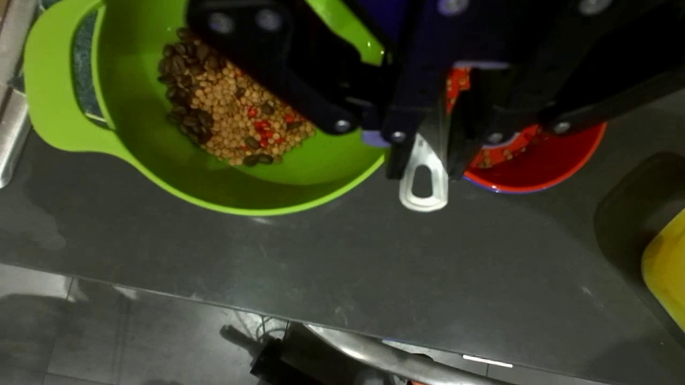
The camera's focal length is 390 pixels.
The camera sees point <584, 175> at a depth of 33.5 cm.
